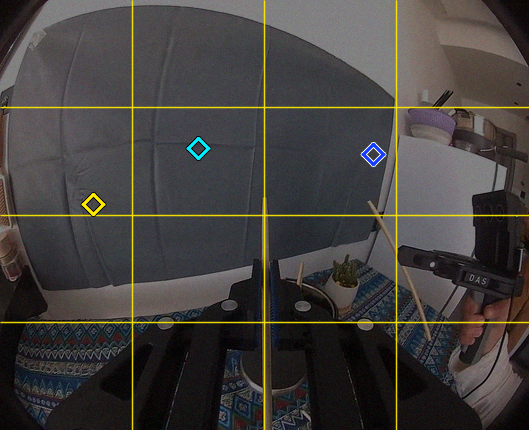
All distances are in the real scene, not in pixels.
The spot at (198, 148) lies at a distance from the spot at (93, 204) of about 9.5 inches.
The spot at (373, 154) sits 25.3 inches from the camera.
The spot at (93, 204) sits 11.6 inches from the camera.
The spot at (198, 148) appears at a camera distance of 14.3 inches.
